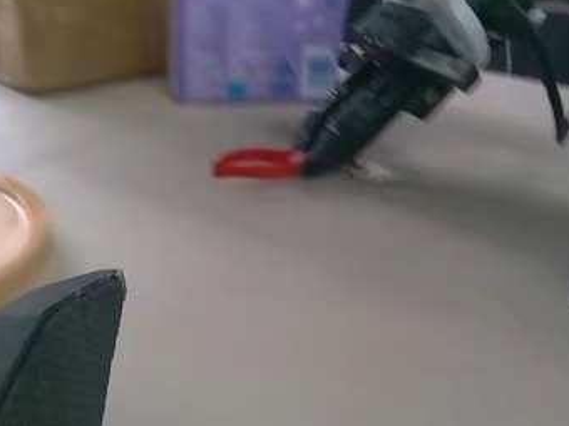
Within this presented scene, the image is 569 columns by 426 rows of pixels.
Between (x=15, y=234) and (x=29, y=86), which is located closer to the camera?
(x=15, y=234)

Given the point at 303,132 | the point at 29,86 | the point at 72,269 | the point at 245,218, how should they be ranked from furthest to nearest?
the point at 29,86, the point at 303,132, the point at 245,218, the point at 72,269

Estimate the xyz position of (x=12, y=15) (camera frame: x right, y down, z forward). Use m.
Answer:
(-0.178, -0.130, 0.440)

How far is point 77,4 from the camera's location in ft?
1.538

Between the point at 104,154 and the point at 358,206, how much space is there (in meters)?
0.145

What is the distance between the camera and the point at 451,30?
1.092ft

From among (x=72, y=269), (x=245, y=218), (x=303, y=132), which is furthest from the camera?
(x=303, y=132)

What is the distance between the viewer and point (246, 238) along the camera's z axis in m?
0.293

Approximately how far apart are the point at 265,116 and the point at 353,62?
10.3 centimetres

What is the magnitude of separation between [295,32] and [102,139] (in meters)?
0.160

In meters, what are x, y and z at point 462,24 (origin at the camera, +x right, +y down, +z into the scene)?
(0.087, -0.092, 0.327)

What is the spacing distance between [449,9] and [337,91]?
0.080 meters

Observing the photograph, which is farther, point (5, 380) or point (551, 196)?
point (551, 196)

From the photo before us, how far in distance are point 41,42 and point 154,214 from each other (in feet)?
0.722

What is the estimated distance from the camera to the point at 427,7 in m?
0.327

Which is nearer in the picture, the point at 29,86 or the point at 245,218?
the point at 245,218

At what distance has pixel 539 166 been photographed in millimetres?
416

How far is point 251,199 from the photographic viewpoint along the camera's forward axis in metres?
0.330

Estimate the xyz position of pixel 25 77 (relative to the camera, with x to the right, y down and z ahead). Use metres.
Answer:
(-0.178, -0.093, 0.461)

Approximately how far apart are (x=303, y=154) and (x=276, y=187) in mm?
33

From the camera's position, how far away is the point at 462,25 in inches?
12.89

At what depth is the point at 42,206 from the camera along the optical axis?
11.20 inches

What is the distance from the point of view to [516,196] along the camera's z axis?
0.365m
